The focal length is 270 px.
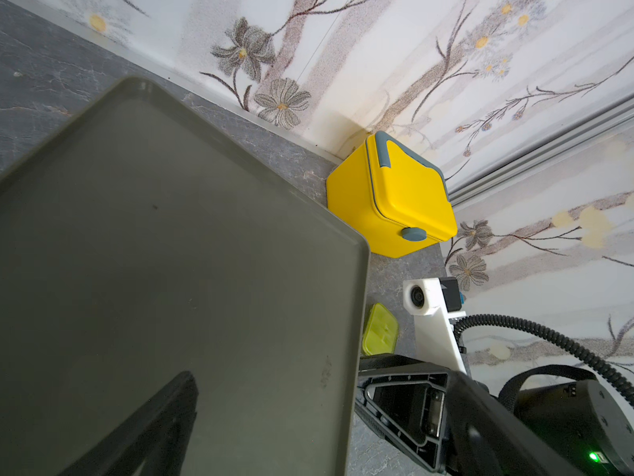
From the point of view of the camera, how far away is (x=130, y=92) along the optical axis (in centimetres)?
14.9

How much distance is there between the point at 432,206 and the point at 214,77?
445 mm

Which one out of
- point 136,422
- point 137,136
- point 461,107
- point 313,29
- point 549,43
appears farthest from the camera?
point 461,107

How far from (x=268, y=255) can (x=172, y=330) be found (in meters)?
0.06

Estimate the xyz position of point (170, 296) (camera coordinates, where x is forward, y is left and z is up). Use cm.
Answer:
(12.9, 7.1, -2.6)

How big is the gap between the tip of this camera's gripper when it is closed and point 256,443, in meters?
0.07

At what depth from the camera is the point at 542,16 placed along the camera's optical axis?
43.0 cm

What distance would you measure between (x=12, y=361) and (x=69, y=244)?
1.67 inches

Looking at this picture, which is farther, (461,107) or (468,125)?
(468,125)

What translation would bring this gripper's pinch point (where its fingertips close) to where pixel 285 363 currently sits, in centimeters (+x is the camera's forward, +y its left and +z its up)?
(5.6, 1.9, -1.7)

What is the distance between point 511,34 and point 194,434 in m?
0.66

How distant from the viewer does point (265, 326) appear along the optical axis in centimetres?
15.2

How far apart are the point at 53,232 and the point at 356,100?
534mm

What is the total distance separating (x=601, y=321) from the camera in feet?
1.85

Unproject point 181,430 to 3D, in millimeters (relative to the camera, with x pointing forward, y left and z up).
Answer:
(88, 44, -59)

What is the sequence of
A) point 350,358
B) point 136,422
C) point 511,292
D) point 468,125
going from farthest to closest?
point 511,292 → point 468,125 → point 350,358 → point 136,422

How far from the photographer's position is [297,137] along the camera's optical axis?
589 mm

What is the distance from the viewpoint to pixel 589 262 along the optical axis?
59.3 cm

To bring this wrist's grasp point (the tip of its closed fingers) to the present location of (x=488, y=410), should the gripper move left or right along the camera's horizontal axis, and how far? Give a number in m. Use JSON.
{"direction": "right", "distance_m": 0.047}

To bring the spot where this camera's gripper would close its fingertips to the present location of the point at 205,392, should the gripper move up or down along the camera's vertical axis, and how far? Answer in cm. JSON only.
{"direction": "down", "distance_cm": 1.9}

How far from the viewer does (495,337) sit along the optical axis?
2.362 ft

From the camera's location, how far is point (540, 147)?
68.0 centimetres

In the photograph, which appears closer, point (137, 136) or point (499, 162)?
point (137, 136)

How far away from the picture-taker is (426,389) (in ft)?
0.63

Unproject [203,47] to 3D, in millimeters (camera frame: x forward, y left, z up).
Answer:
(422, 181, 286)

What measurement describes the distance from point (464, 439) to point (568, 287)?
75.8cm
